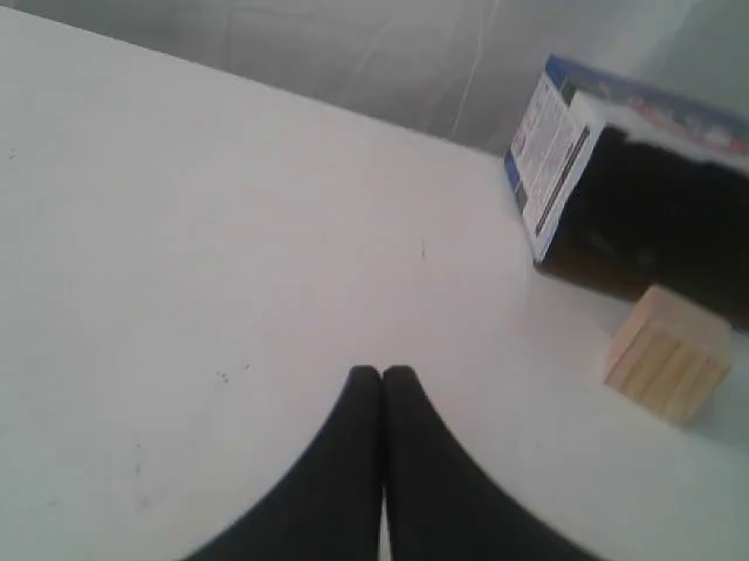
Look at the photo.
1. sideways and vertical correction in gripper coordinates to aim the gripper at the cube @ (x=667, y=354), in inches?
right: 8.1 in / down: 5.4 in
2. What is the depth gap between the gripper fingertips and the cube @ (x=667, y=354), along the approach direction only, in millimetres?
approx. 256 mm
